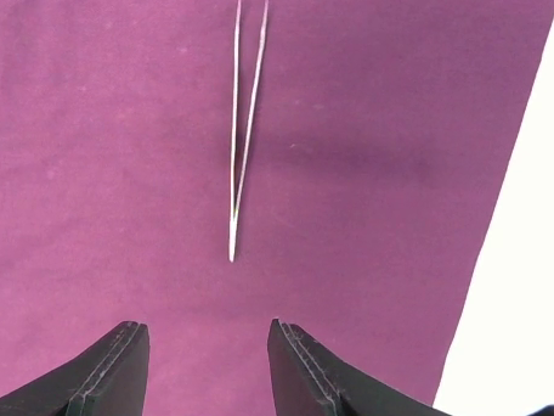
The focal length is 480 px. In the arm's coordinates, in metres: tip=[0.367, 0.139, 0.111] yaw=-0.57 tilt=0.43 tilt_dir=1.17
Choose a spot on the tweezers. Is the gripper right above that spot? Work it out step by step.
Tweezers: at (237, 35)
Going straight down, the gripper lands at: (218, 216)
Gap right in the picture ~ 0.006 m
Gap up in the picture ~ 0.083 m
Picture right, in the arm's axes = (cos(yaw), sin(yaw)) = (cos(-0.57), sin(-0.57)) = (0.842, -0.540)
Picture up, in the arm's axes = (-sin(yaw), cos(yaw)) = (0.540, 0.842)
Move = gap right * picture right + gap up * picture up = 0.006 * (0.842, -0.540) + 0.083 * (0.540, 0.842) = (0.050, 0.067) m
Goal = tip + move = (0.367, 0.139) + (0.050, 0.067) = (0.417, 0.206) m
Distance to move = sqrt(0.050**2 + 0.067**2) = 0.084 m
Lined up (within 0.02 m)? 0.084 >= 0.02, so no
